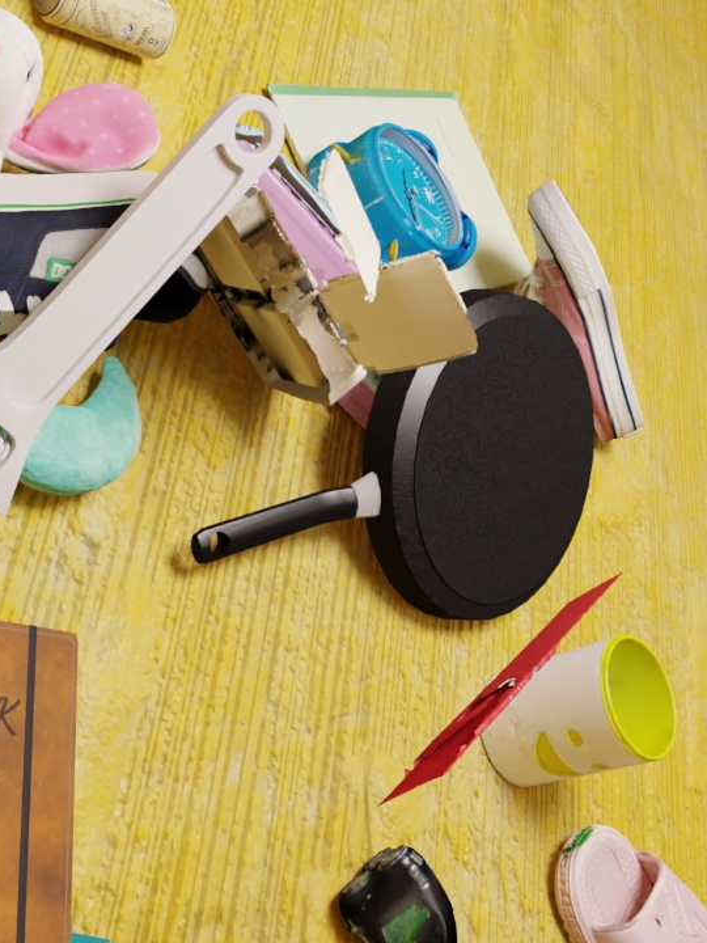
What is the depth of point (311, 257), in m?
0.74
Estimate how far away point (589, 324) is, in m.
0.94
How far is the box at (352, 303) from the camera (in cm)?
66.4
